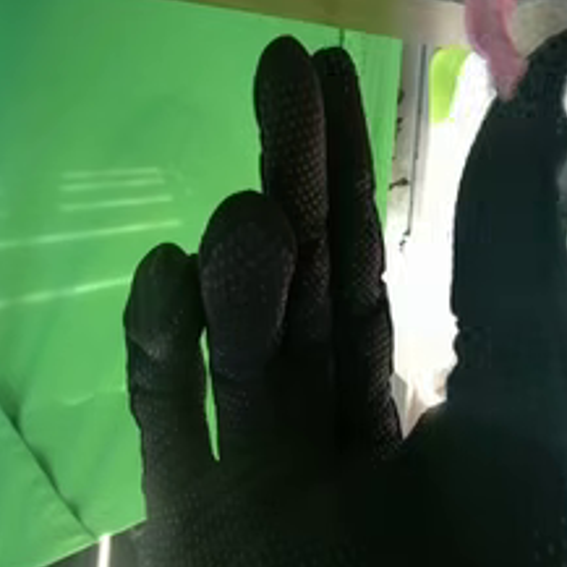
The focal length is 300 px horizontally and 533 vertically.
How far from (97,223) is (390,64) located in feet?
4.088

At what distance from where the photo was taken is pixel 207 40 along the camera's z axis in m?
1.005

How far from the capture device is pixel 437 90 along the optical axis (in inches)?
98.92

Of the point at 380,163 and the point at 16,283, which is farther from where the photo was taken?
the point at 380,163

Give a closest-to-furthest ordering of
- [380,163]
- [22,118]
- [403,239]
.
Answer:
[22,118], [380,163], [403,239]

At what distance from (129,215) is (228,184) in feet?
1.175

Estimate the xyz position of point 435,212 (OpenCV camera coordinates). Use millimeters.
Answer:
(1369, -359, 2649)

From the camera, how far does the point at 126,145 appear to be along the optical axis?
1.002m

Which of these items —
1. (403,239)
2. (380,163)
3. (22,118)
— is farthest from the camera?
(403,239)

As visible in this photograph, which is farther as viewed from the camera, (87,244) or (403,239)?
(403,239)

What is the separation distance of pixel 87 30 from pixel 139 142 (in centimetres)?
22.5

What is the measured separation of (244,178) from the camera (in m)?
1.141

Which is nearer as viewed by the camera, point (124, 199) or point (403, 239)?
point (124, 199)

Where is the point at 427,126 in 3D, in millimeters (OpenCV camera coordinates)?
(1252, -769, 2551)

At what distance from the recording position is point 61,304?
1.034 meters

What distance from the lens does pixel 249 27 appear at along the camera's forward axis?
1.038m

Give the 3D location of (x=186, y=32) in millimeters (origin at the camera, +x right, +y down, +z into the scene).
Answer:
(-322, -471, 980)

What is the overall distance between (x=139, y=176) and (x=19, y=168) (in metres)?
0.330

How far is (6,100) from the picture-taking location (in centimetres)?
85.3

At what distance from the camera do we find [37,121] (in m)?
0.891

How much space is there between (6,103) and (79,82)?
0.616 ft

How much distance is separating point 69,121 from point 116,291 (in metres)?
0.356

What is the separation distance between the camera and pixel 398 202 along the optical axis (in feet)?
8.841
